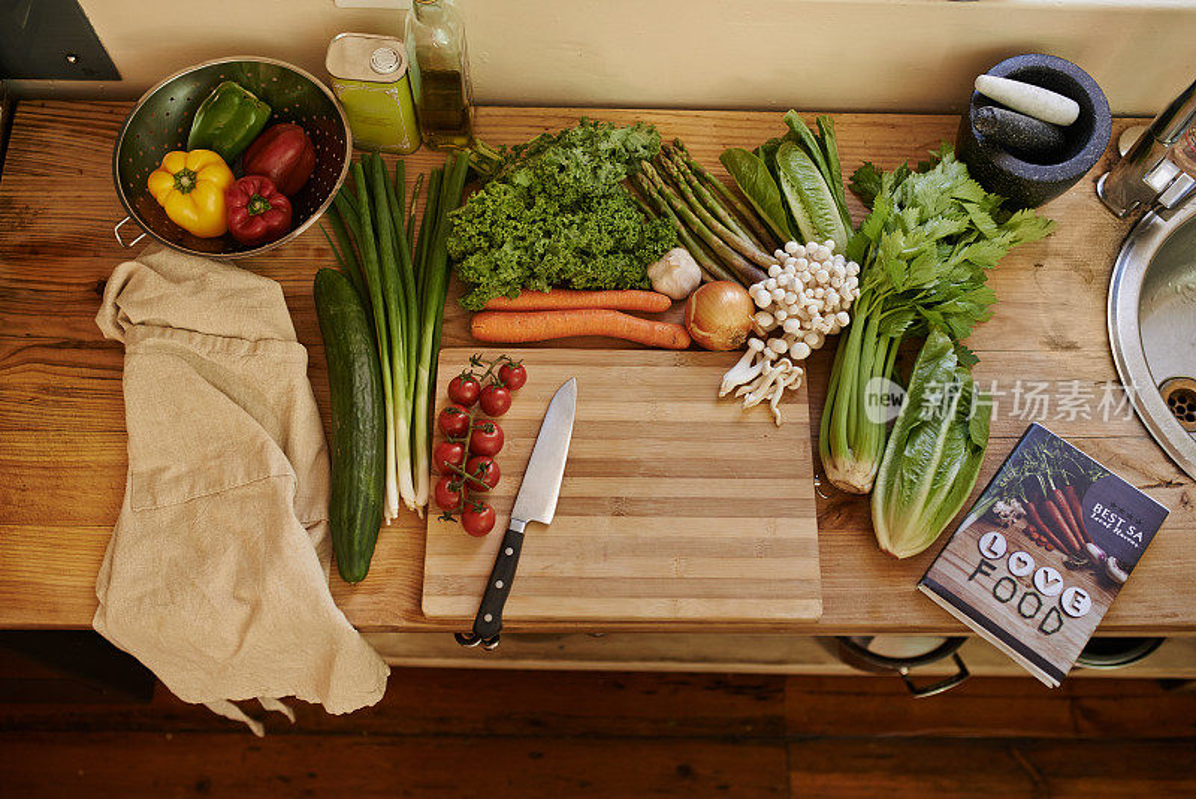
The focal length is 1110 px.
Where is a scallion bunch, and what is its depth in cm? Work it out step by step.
Pixel: (401, 301)
Edges: (398, 163), (410, 507)
Apparent span = √((410 − 398)² + (507 − 163)²) = 344 px
Real span ≈ 39.5 cm
Depth = focal length × real span / apparent span = 1110 × 39.5 / 344 = 127.5 cm
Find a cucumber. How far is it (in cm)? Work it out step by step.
Pixel: (352, 422)
Edges: (340, 273), (364, 578)
Apparent span = √((364 − 340)² + (578 − 273)²) = 306 px
Real span ≈ 33.4 cm
Depth = focal length × real span / apparent span = 1110 × 33.4 / 306 = 121.2 cm
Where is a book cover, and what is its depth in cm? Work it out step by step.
Pixel: (1044, 554)
Edges: (990, 641), (1098, 464)
Apparent span = √((1098 − 990)² + (641 − 464)²) = 207 px
Real span ≈ 22.5 cm
Depth = focal length × real span / apparent span = 1110 × 22.5 / 207 = 120.7 cm
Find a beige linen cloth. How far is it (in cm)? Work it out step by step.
Pixel: (223, 497)
Edges: (178, 255), (259, 730)
Apparent span = √((259 − 178)² + (730 − 255)²) = 482 px
Real span ≈ 51.3 cm
Depth = focal length × real span / apparent span = 1110 × 51.3 / 482 = 118.1 cm
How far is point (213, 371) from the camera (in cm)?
122.0
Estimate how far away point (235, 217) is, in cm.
123.7
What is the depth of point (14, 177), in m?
1.348
